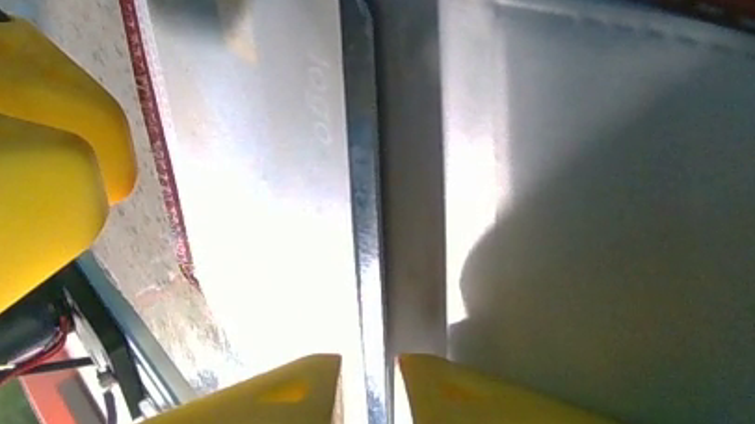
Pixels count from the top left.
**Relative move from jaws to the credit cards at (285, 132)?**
Move 1.1 centimetres left, 2.9 centimetres up and 1.5 centimetres forward.

